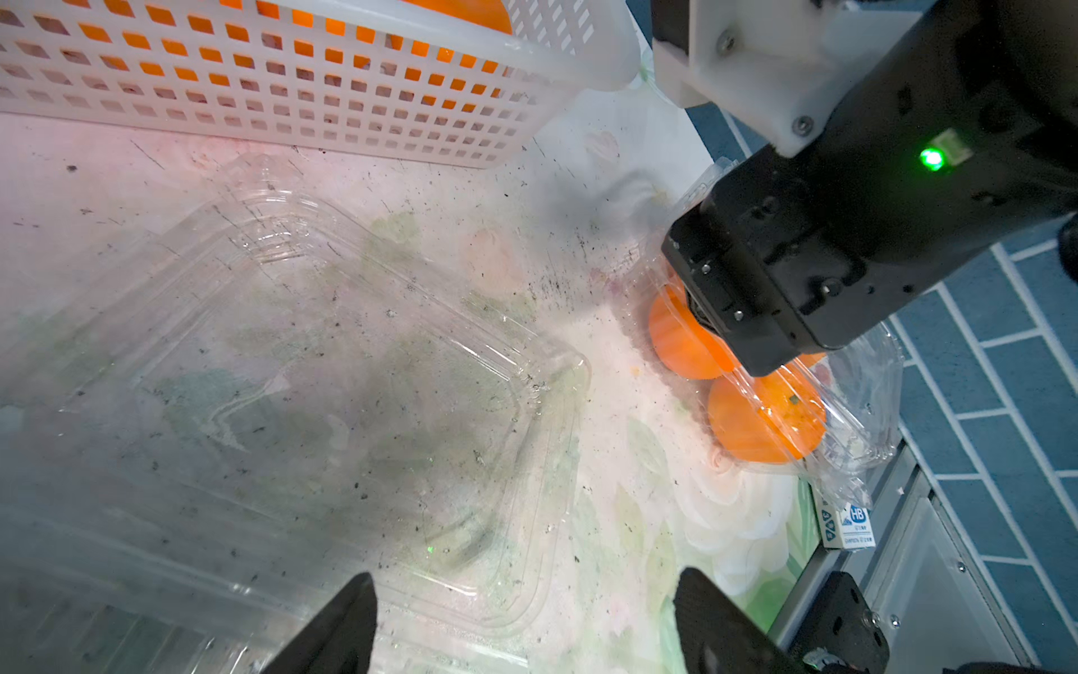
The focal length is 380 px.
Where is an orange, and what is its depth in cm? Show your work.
Location: (690, 349)
Edge pixels: (652, 306), (715, 377)
Size in the image = sqrt((715 - 652)^2 + (377 - 306)^2) = 95 px
Real size: about 6.2 cm
Depth = focal length * real size / size in the image = 380 * 6.2 / 95 = 24.8 cm
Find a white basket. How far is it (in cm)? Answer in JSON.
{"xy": [383, 78], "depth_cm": 17.3}
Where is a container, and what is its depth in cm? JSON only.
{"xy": [282, 417], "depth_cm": 17.3}
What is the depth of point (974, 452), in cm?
38.8
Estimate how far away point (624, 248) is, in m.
0.303
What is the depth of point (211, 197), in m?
0.184
